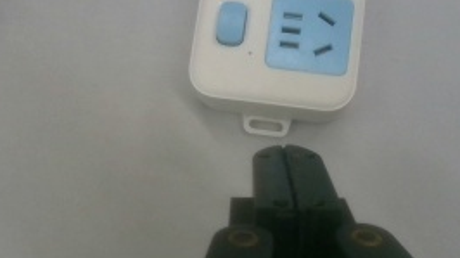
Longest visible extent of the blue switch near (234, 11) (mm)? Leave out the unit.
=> 19
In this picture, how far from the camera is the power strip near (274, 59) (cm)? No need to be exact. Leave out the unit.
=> 16
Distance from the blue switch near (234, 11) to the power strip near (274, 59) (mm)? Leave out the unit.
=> 27
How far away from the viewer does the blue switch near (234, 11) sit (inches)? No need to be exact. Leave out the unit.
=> 6
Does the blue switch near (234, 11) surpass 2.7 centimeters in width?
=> No.
